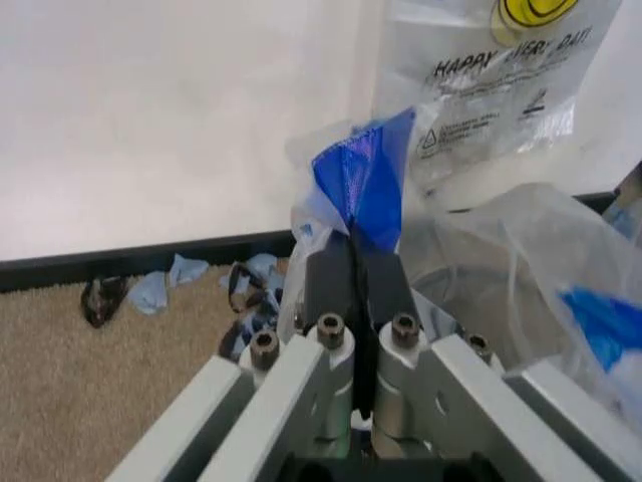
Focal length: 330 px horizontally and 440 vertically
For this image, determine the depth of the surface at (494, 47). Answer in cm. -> That's 32.7 cm.
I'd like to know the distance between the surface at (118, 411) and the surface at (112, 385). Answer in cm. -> Best guess: 3.0 cm.
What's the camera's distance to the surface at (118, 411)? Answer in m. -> Estimated at 0.437 m.
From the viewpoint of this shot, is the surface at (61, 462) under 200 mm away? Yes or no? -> no
